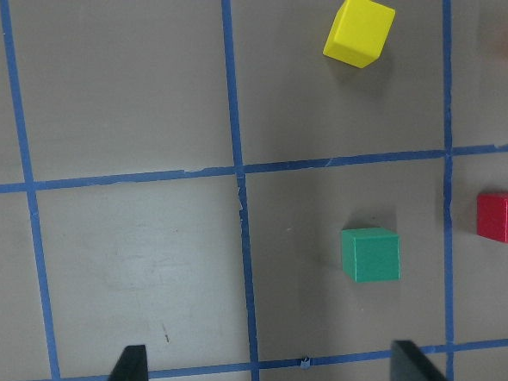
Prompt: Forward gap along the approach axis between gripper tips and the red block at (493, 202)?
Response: 11.4 in

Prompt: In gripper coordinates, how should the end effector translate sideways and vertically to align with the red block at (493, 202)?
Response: right 10.7 in, up 1.2 in

